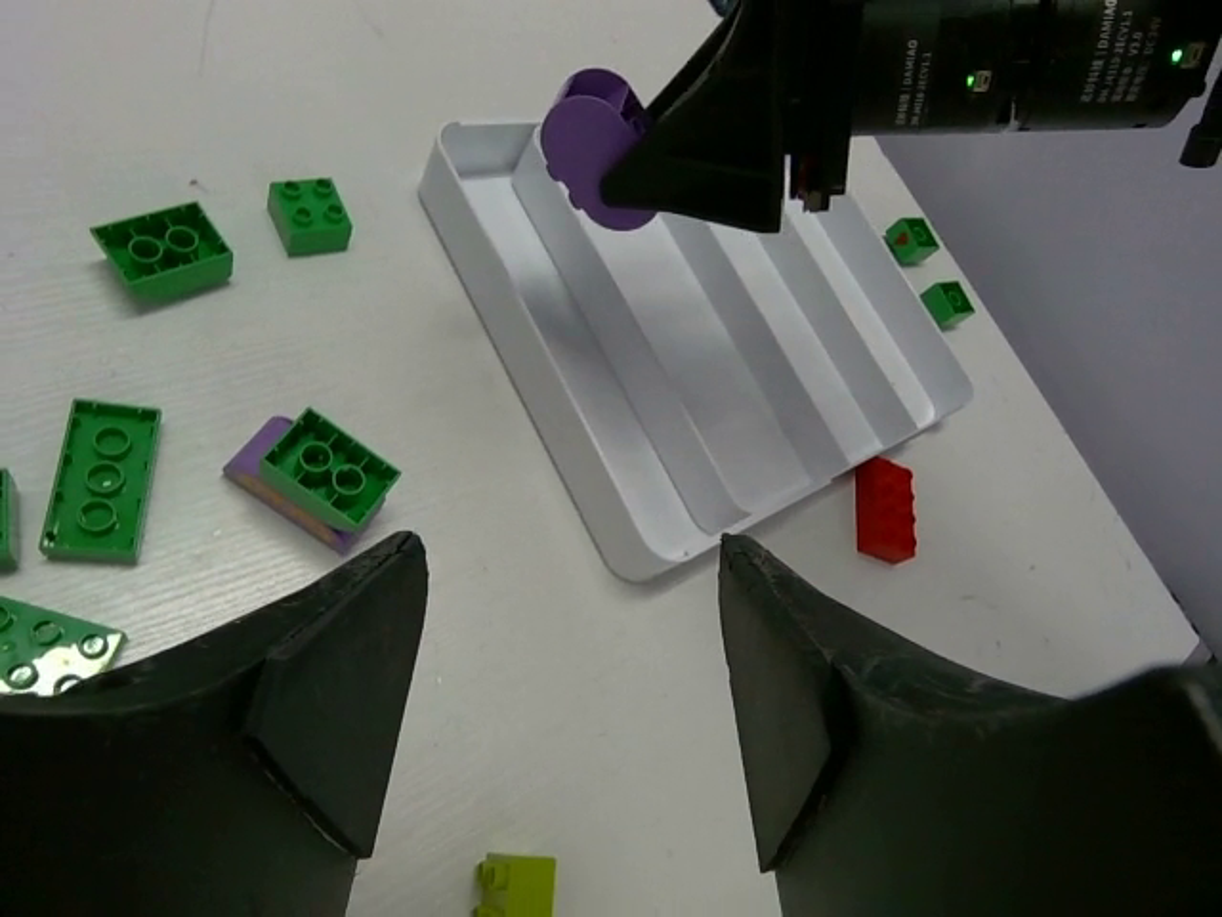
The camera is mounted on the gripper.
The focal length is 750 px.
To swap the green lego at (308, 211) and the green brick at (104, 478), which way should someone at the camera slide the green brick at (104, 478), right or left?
Right
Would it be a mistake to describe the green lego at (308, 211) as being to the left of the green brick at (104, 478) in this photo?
Yes
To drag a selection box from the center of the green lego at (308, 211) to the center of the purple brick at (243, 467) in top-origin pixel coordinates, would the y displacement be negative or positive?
Positive
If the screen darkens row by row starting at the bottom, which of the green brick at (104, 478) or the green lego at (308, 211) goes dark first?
The green brick
